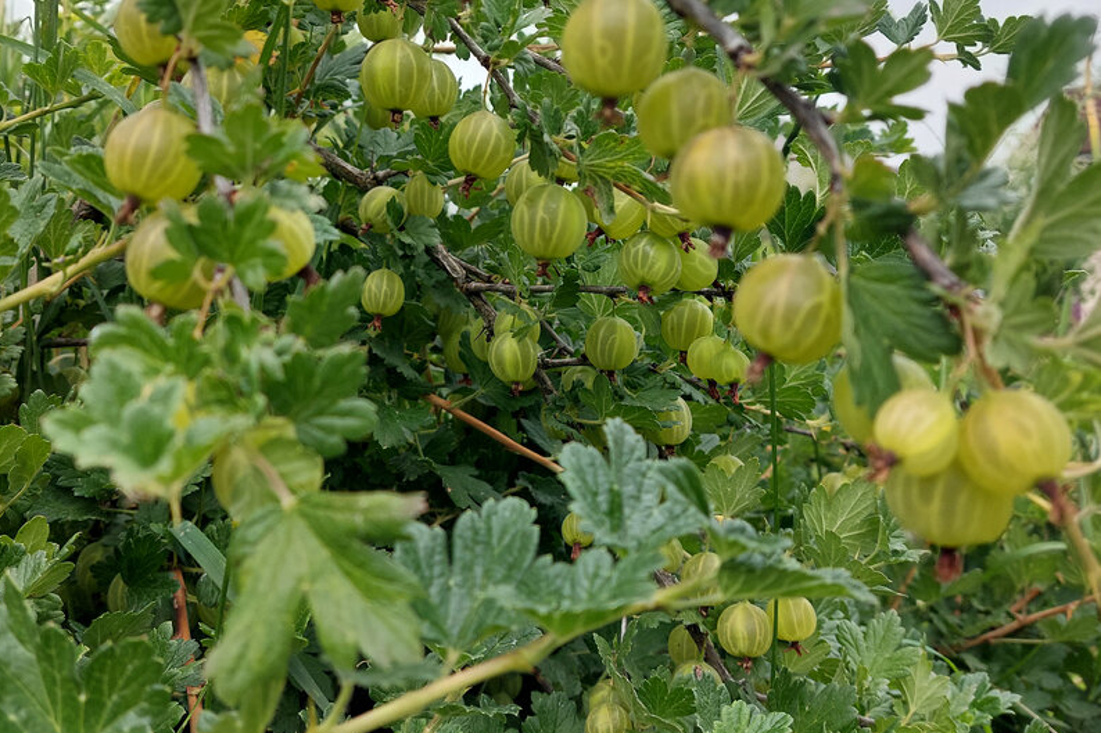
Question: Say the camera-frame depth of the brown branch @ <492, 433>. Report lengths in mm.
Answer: 357 millimetres.

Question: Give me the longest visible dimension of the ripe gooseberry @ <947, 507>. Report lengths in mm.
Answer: 17 millimetres.

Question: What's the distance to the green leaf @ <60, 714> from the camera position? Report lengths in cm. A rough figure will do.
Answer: 18 centimetres.

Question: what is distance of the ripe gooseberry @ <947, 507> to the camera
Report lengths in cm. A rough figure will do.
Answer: 17 centimetres.

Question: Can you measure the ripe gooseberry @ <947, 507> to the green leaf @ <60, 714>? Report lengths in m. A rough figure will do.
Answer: 0.13 metres.

